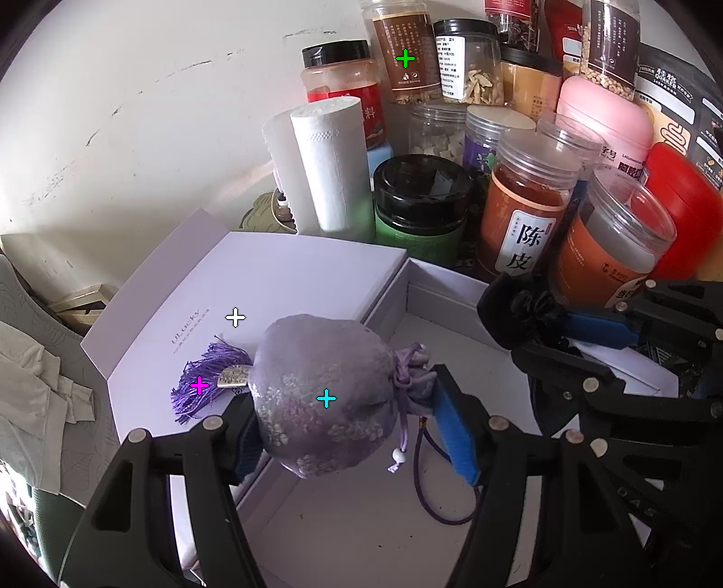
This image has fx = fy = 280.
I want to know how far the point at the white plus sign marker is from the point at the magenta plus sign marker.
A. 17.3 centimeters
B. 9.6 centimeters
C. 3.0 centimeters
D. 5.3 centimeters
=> D
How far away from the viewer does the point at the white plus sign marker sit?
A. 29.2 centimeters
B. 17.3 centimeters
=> B
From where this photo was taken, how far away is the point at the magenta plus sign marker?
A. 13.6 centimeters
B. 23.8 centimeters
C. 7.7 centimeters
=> A
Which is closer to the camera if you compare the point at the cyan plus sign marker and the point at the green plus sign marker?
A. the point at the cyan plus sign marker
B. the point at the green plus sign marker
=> A
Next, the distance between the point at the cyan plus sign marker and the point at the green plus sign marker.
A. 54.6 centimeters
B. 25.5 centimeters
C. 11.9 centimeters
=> B
